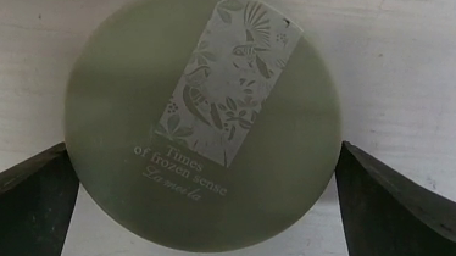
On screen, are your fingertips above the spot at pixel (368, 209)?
Yes.
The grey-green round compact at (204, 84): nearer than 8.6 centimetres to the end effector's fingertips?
Yes.
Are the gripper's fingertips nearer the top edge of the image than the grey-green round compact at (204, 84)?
No.
